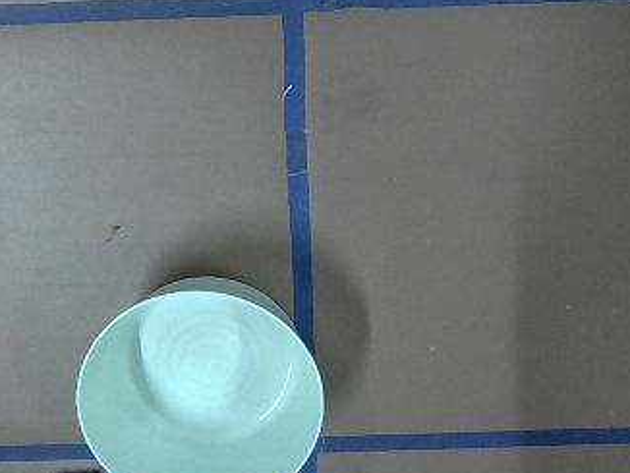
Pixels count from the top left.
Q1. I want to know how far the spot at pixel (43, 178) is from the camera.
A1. roughly 44.8 centimetres

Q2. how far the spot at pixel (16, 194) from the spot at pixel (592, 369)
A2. roughly 31.3 centimetres

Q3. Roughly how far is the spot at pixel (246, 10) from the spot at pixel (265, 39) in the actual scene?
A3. roughly 1.6 centimetres

